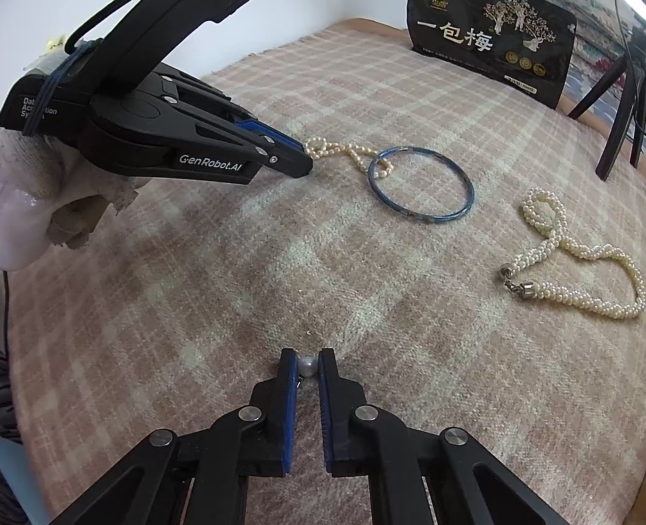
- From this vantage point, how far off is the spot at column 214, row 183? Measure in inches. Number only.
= 7.5
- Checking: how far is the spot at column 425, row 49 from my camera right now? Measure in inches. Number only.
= 12.6
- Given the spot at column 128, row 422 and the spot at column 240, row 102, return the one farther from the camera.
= spot at column 240, row 102
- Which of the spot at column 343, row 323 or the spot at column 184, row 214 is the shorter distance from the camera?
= spot at column 343, row 323
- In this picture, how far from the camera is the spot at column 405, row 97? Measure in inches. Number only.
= 9.3
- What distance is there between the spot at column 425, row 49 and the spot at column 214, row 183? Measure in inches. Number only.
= 14.4
